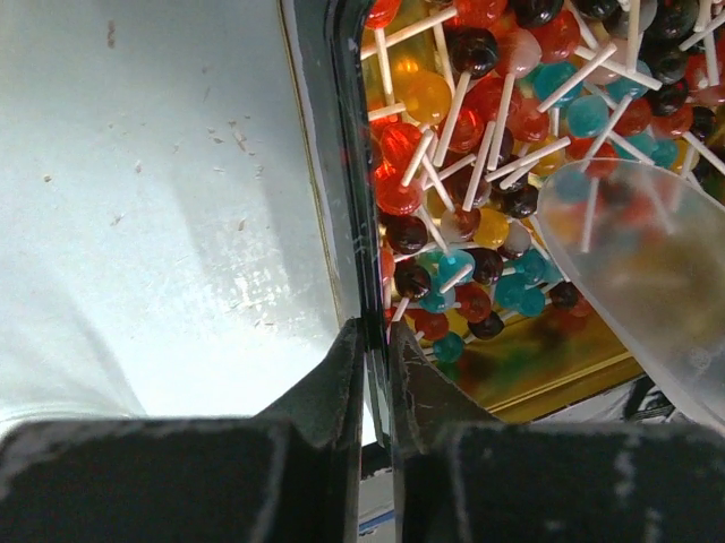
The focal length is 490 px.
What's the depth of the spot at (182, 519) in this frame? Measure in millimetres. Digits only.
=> 30
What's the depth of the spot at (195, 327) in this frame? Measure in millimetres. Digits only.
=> 180
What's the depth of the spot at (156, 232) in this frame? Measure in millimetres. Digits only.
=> 152
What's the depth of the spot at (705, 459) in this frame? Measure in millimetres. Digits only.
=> 31
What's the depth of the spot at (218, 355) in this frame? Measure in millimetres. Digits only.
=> 192
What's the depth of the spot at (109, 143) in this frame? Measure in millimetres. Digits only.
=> 132
